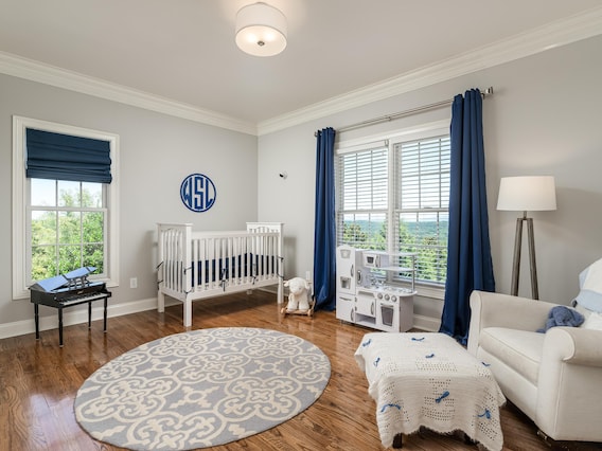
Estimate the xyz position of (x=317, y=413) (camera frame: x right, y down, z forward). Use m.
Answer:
(0.09, 1.05, 1.82)

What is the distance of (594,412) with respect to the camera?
1.44m

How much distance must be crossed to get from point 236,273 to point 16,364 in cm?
198

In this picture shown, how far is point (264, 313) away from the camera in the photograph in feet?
12.3

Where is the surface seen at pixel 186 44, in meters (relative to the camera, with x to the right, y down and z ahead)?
(-0.96, -1.51, 2.71)

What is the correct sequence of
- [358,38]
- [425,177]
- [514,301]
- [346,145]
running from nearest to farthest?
[514,301] < [358,38] < [425,177] < [346,145]

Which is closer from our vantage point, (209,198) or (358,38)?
(358,38)

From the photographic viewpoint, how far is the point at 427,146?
3281 millimetres

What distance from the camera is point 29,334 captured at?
3025 millimetres

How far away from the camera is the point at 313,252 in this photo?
429cm

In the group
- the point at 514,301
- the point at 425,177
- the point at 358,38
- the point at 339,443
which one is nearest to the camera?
the point at 339,443

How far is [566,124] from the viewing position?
253cm

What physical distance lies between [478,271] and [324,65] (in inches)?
91.3

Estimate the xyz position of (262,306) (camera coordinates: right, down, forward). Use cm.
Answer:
(-49, 102, 410)

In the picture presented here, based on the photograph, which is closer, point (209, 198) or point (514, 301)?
point (514, 301)

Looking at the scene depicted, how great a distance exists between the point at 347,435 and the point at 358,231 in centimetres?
250

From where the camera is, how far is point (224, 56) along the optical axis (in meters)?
2.91

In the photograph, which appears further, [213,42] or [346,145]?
[346,145]

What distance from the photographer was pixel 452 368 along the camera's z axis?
5.13 ft

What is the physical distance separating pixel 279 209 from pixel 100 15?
2974 millimetres

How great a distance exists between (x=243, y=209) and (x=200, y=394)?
3.21 meters

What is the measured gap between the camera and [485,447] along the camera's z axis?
150cm

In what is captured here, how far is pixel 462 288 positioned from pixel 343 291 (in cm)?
114
